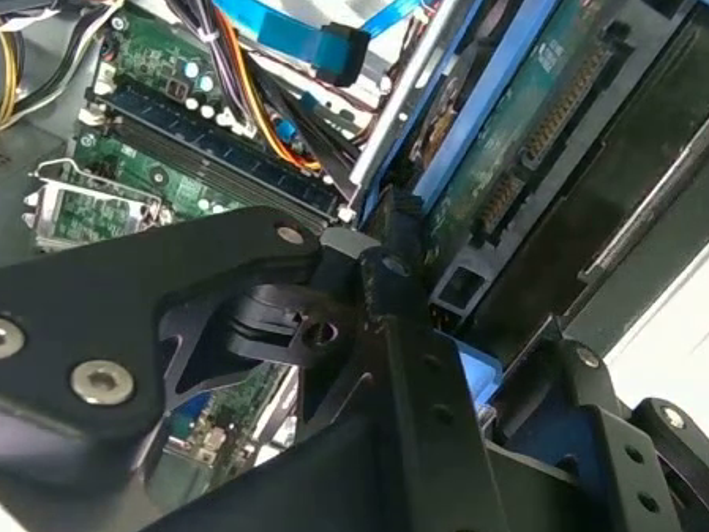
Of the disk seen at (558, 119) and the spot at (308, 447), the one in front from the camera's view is the spot at (308, 447).
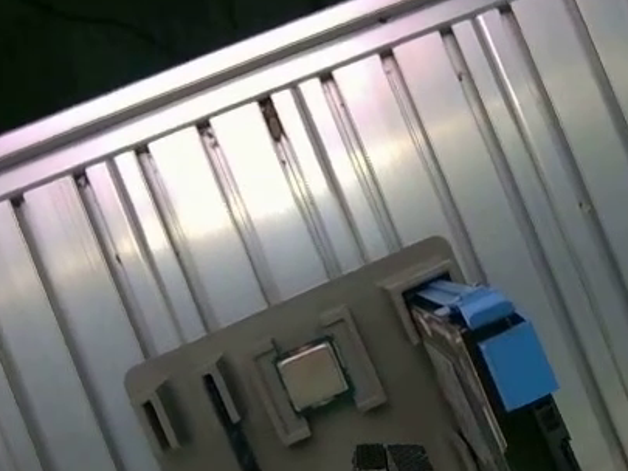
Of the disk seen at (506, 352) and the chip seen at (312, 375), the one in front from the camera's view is the disk.
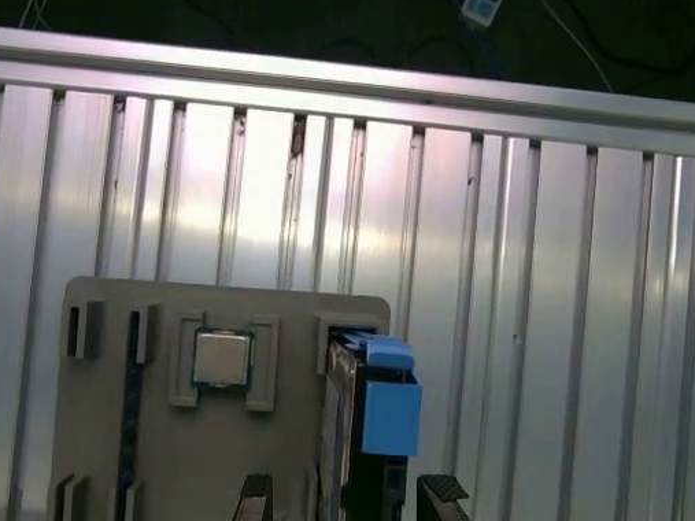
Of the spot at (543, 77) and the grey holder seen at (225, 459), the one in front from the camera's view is the grey holder seen at (225, 459).
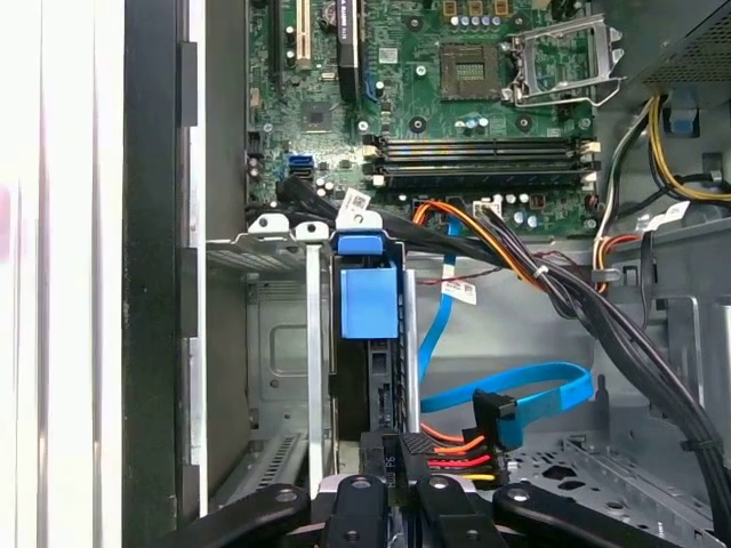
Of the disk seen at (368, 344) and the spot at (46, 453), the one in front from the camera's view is the disk seen at (368, 344).
